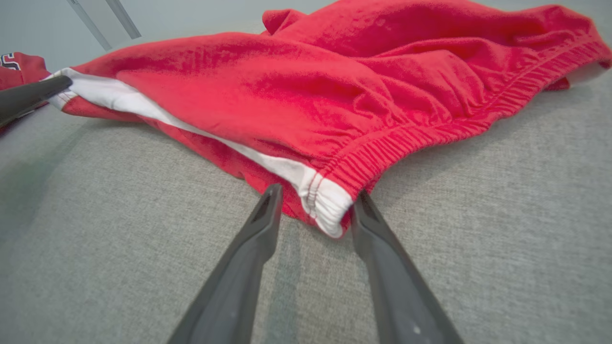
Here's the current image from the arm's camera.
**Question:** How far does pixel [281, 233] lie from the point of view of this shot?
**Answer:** That's 0.121 m.

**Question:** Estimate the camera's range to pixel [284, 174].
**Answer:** Looks like 0.118 m.

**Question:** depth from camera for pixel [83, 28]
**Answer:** 0.768 m from the camera.

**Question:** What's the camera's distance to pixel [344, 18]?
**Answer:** 0.154 m.

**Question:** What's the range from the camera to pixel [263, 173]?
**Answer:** Pixel [263, 173] sits about 0.137 m away.

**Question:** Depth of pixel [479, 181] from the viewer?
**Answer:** Around 0.116 m.

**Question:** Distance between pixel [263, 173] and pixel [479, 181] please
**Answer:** They're about 0.112 m apart.

